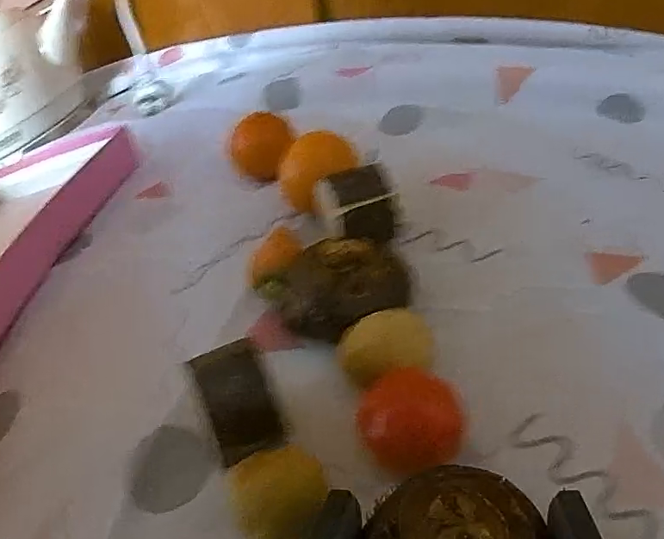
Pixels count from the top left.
distance from camera to the point at (59,37)? Roughly is fine.
Answer: around 47 cm
distance from camera to the point at (507,334)? Roughly is fine.
Answer: around 17 cm
distance from camera to the point at (331,288)? Roughly is fine.
Answer: around 18 cm
distance from camera to the point at (363,325)? Roughly is fine.
Answer: around 16 cm
